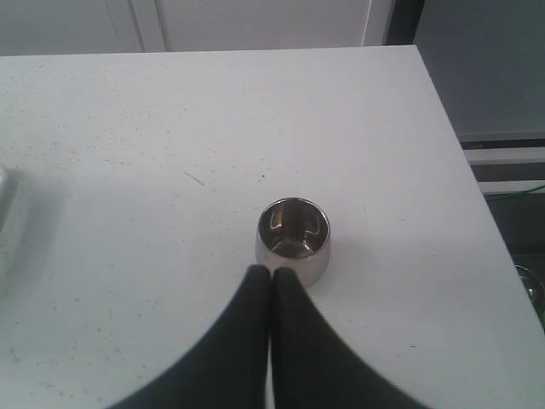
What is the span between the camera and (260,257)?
40.7cm

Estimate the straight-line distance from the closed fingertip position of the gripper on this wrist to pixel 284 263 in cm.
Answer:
25.7

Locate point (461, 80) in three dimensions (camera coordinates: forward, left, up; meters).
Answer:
(0.961, -0.430, 0.238)

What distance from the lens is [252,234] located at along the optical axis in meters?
0.468

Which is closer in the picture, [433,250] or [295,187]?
[433,250]

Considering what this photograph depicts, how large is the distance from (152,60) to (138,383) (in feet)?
1.605

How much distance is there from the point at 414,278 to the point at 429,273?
0.017 meters

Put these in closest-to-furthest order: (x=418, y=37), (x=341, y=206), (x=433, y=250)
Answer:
(x=433, y=250) → (x=341, y=206) → (x=418, y=37)

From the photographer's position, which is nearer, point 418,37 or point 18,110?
point 18,110

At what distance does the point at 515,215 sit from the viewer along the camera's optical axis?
1.025m

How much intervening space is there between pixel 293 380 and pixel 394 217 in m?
0.433

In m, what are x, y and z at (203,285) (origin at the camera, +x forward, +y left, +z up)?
(0.430, 0.070, -0.103)

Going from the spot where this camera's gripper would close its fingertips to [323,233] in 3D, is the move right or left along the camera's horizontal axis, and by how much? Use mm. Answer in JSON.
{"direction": "right", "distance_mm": 49}

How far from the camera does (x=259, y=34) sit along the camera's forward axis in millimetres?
794

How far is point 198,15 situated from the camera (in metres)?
0.760

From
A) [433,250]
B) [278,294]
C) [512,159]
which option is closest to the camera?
[278,294]

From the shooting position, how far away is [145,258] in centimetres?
45.1

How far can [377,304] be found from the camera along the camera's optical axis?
41.4 cm

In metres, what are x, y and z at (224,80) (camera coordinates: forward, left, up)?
(0.643, 0.072, 0.160)

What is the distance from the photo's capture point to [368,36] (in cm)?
80.9

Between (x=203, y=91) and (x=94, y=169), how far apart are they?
194 millimetres

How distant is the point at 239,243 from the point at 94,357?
174 millimetres

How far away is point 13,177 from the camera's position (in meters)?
0.527

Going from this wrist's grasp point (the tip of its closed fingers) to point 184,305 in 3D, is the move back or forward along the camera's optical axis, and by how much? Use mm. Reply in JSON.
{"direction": "forward", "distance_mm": 297}

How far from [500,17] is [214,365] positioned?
970 mm

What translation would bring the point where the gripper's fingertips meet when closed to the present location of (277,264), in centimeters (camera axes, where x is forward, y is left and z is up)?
(25.6, -0.6, -3.9)

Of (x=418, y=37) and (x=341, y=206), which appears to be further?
(x=418, y=37)
